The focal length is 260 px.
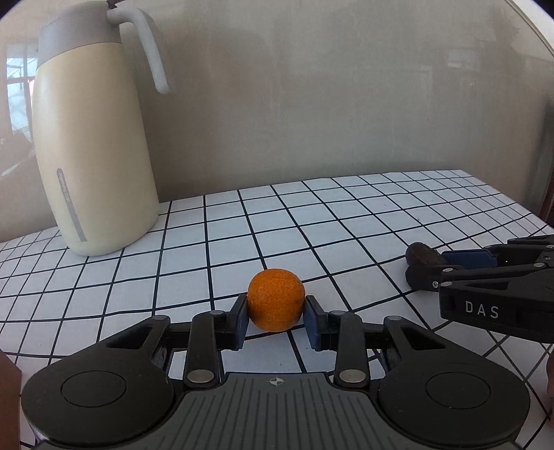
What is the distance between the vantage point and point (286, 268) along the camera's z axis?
21.7cm

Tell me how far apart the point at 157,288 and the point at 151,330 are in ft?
0.41

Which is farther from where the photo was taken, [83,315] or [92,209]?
[92,209]

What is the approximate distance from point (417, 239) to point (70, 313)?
34.6 cm

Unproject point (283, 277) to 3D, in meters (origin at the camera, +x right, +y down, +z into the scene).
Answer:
(0.003, 0.021, 0.143)

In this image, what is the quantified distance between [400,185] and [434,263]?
22.9cm

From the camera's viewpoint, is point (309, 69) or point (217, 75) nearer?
point (217, 75)

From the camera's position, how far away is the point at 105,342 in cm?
6.7

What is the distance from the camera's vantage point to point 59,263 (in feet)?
0.73

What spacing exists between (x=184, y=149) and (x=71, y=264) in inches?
8.43

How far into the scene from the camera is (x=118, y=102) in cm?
18.8

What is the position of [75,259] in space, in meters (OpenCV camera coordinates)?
(-0.229, 0.023, 0.229)

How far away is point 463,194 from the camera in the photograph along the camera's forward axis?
13.52 inches

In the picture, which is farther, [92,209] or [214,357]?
[92,209]

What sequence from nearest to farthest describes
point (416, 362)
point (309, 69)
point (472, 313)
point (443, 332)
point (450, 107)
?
point (416, 362) < point (472, 313) < point (443, 332) < point (309, 69) < point (450, 107)

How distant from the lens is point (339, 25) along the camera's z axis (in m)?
0.28

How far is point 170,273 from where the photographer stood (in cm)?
21.4

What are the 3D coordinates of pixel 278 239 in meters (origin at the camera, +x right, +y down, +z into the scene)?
(0.001, 0.000, 0.254)

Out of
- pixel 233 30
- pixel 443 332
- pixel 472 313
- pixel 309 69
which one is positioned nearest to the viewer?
pixel 472 313

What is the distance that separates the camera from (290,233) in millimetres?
260

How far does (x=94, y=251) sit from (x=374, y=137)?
1.432 ft

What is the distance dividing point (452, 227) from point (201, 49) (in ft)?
1.29

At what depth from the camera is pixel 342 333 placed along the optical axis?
8.5 centimetres
